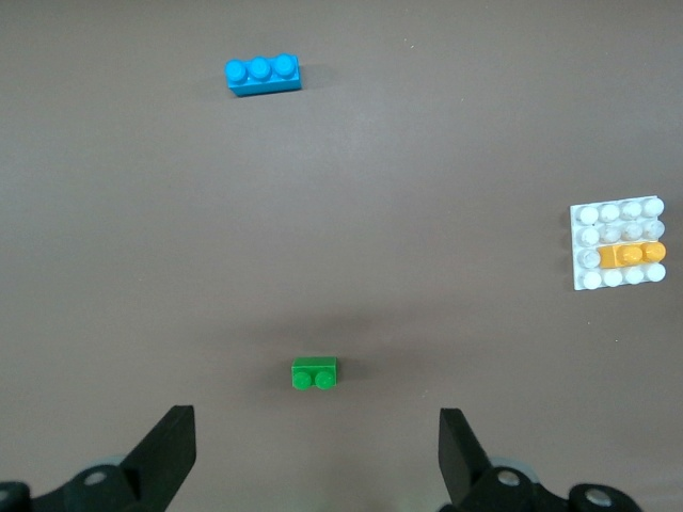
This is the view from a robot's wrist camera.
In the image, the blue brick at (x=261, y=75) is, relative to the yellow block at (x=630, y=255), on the left.
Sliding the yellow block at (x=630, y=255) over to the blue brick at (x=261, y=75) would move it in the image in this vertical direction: up.
